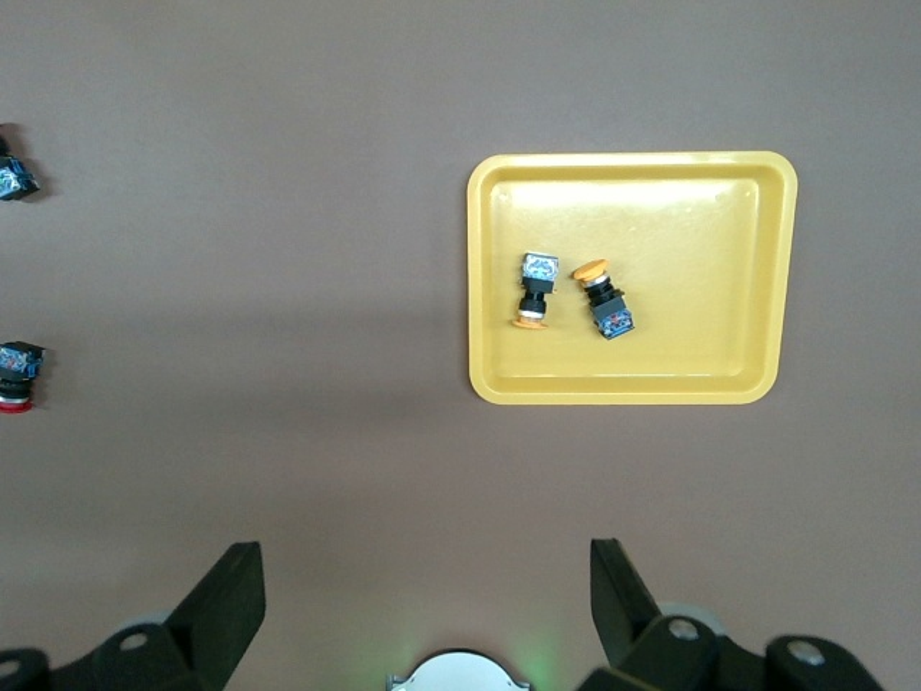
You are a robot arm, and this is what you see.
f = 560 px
**Question:** Tell me the width of the tray in the real world. Give it in millimeters.
**Answer:** around 338 mm

